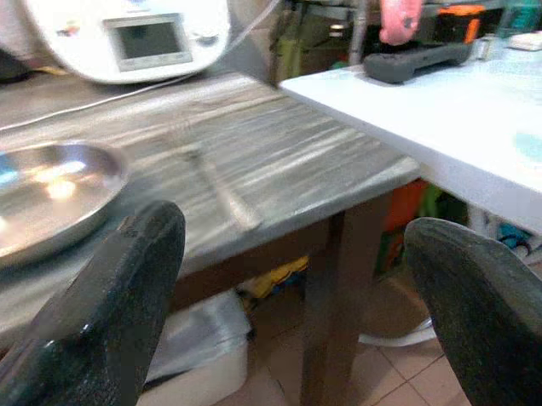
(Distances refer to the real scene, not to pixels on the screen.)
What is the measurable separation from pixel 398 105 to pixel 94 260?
18.36 inches

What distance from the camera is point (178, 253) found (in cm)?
9.8

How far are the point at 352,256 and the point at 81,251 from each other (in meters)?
0.271

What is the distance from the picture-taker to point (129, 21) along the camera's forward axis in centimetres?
52.5

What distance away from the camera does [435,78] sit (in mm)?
546

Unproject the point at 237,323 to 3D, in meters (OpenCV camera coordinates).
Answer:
(-0.069, 0.248, 0.711)

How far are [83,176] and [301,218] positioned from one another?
0.192 metres

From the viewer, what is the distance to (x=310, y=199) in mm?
280

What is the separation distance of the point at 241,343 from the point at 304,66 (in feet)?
2.168

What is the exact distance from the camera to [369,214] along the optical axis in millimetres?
362

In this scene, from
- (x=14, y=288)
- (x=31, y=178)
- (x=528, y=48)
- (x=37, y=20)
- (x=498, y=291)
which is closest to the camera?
(x=498, y=291)

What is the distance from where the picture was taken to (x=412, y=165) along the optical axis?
0.323 metres

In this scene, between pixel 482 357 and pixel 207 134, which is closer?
pixel 482 357

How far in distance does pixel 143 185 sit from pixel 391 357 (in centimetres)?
85.7

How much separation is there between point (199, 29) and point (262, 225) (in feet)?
1.429

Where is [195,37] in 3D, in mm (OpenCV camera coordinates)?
(-122, -268, 555)

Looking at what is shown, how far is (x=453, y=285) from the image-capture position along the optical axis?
0.077 metres

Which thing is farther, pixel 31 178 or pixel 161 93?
pixel 161 93

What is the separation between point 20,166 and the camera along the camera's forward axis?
0.294 meters

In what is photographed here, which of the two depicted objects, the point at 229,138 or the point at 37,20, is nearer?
the point at 229,138

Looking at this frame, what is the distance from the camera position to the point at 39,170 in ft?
0.979

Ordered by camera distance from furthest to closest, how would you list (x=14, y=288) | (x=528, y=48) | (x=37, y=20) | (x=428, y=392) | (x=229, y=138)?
(x=428, y=392) > (x=528, y=48) > (x=37, y=20) > (x=229, y=138) > (x=14, y=288)

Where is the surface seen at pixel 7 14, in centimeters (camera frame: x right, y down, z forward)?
(-45.3, -32.4, 59.7)
